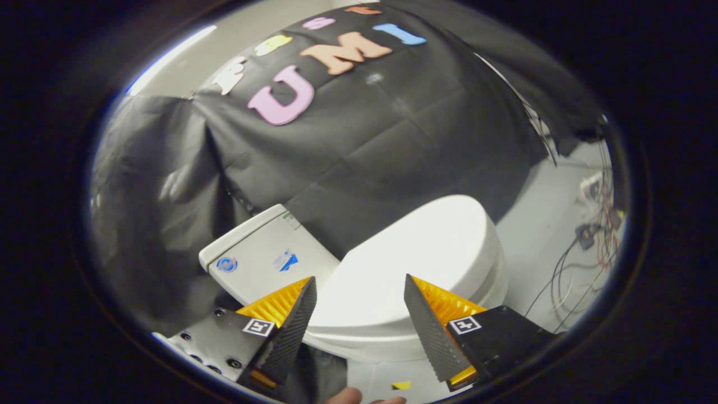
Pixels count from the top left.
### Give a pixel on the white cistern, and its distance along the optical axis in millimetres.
(x=269, y=252), 410 millimetres

